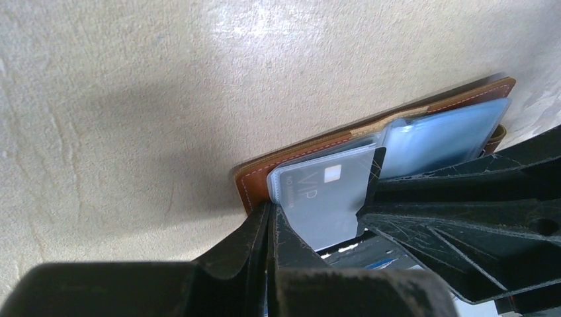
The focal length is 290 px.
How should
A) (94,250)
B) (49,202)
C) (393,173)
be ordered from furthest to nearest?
(393,173), (94,250), (49,202)

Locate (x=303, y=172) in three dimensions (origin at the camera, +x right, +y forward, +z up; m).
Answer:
(0.009, 0.132, -0.005)

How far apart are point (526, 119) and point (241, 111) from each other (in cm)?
22.5

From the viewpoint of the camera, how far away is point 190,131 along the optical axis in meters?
0.103

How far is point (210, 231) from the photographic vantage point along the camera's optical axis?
148 millimetres

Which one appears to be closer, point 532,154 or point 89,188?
point 89,188

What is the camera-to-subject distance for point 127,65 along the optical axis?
8.0cm

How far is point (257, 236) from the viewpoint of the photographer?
95 millimetres

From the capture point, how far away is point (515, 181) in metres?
0.144

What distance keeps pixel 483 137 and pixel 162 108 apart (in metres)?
0.176

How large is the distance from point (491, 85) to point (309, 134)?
0.350 feet

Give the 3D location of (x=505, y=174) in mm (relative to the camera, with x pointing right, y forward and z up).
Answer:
(113, 144, -7)

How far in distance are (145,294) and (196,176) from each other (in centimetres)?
9.1

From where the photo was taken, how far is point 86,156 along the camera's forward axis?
0.306ft

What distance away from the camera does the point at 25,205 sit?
3.78 inches

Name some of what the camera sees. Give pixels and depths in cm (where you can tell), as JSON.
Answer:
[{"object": "grey VIP card", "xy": [324, 191], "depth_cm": 14.7}, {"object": "outermost clear pocket", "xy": [288, 180]}]

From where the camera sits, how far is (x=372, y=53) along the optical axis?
0.111 meters

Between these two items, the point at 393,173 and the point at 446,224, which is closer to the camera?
the point at 446,224
